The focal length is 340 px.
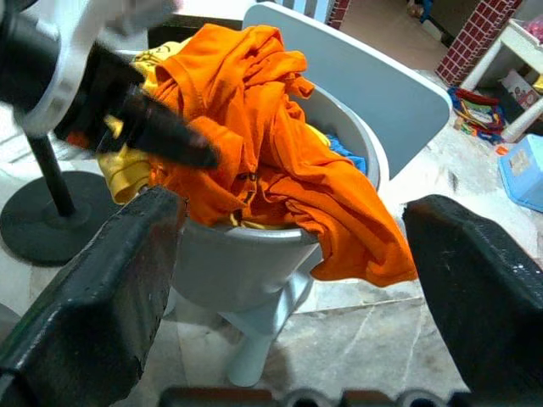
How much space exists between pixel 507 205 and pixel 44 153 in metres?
1.651

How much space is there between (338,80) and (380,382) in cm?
75.3

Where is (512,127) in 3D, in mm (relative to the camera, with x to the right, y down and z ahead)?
(1214, -366, 1710)

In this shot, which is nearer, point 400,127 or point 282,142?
point 282,142

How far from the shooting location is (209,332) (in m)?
0.861

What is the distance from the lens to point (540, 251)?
51.46 inches

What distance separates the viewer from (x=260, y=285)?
46.3 cm

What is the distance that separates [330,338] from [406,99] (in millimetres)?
656

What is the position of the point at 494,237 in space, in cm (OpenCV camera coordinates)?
(4.7, 0.8, 7.1)

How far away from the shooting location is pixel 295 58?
0.442m

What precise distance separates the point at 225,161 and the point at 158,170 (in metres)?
0.077

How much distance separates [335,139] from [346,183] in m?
0.194

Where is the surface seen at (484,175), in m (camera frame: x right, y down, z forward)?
(0.960, -0.115, 1.530)

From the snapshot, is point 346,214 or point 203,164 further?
point 346,214

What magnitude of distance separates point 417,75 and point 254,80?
0.889ft

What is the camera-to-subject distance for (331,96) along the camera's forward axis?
546 millimetres

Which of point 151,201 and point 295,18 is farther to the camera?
point 295,18

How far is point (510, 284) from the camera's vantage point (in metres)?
0.062

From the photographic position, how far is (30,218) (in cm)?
91.5

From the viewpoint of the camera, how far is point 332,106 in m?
0.533

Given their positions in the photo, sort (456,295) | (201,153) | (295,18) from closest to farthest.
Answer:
(456,295), (201,153), (295,18)

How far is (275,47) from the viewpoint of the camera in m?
0.430

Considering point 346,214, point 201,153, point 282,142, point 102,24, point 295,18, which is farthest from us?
point 295,18
